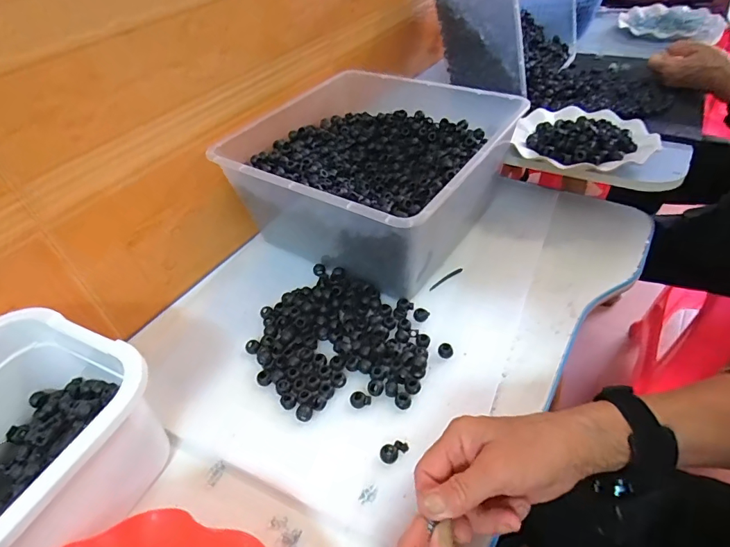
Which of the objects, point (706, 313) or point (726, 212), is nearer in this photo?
point (726, 212)

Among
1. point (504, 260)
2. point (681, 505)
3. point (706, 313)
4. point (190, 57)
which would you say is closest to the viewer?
point (681, 505)

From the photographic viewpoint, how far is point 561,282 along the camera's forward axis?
1.742 ft

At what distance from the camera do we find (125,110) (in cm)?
45.1

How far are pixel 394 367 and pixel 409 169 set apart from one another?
289mm

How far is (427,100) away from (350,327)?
37.0 centimetres

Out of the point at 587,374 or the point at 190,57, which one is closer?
the point at 190,57

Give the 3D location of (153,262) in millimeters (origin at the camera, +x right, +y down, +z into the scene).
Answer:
(-250, -13, 515)

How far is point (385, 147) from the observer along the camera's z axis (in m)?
0.64

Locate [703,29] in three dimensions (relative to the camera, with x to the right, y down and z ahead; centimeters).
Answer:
(67.9, -48.8, 87.3)

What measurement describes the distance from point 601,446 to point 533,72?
2.039 feet

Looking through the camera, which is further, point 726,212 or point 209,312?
point 726,212

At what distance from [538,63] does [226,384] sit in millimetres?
702

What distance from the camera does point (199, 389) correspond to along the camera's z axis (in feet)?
1.46

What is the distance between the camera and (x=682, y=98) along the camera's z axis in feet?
2.25

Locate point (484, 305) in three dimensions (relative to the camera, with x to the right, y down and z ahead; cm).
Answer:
(13.9, 3.7, 50.8)

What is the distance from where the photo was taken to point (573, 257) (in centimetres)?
55.8

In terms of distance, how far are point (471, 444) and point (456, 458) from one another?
16 mm

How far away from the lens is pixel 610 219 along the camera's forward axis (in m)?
0.61

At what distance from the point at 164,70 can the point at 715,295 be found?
2.917 feet

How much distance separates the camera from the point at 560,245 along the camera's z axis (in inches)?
22.60

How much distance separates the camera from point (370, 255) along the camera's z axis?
0.48 m

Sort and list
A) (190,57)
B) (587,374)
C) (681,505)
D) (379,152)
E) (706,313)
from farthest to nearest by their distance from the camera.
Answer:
(587,374), (706,313), (379,152), (190,57), (681,505)
